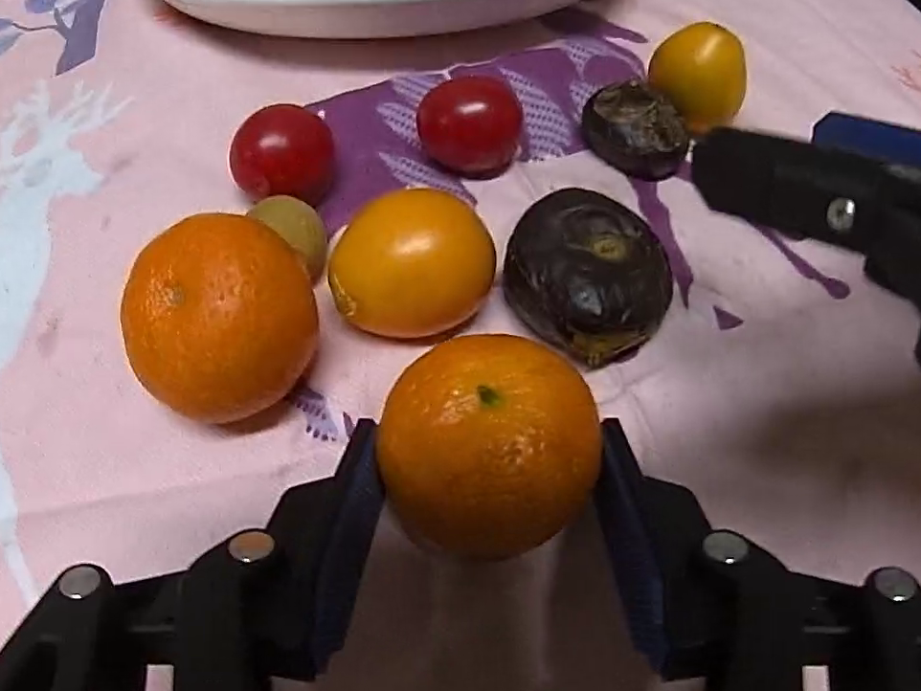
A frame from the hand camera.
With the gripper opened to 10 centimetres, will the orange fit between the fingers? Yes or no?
yes

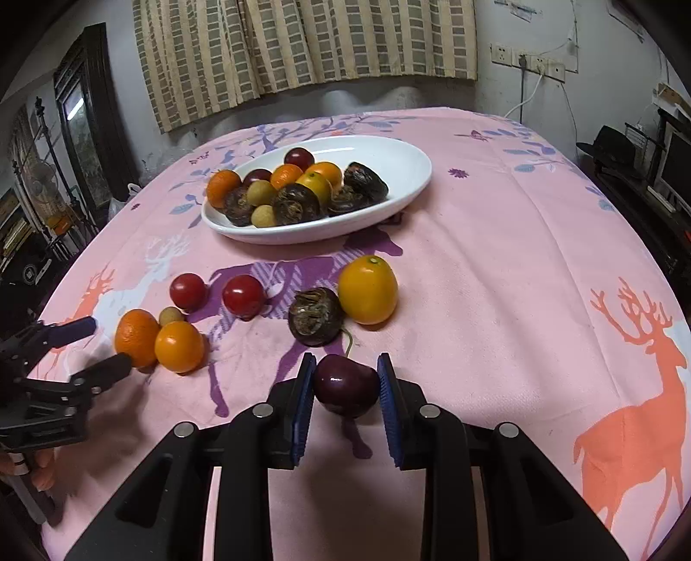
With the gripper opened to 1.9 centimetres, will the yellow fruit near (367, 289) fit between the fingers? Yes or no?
no

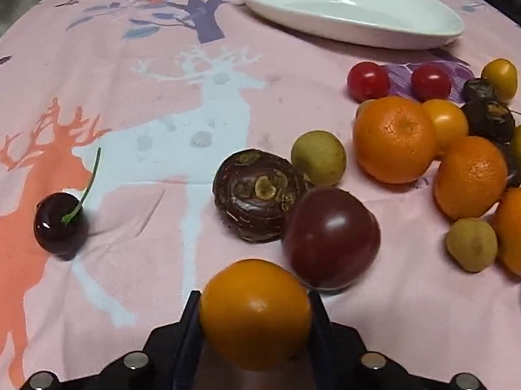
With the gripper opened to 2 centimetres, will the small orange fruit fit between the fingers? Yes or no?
no

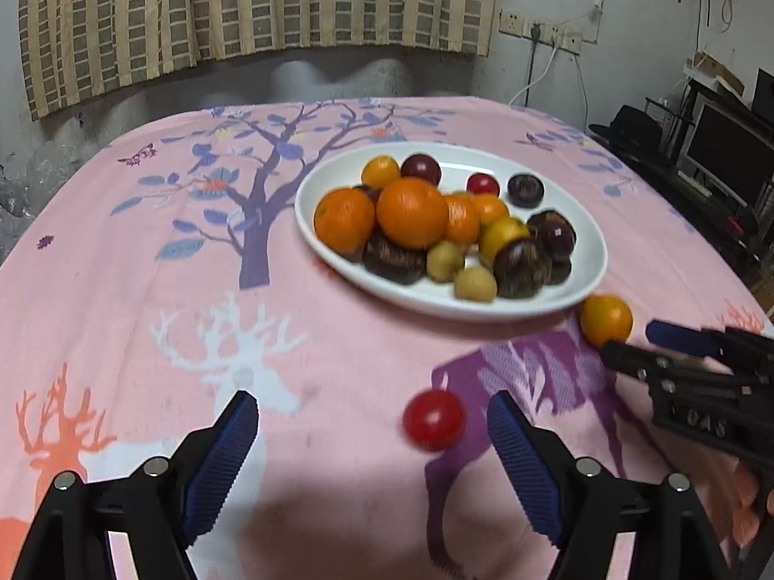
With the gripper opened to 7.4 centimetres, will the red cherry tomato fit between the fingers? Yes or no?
yes

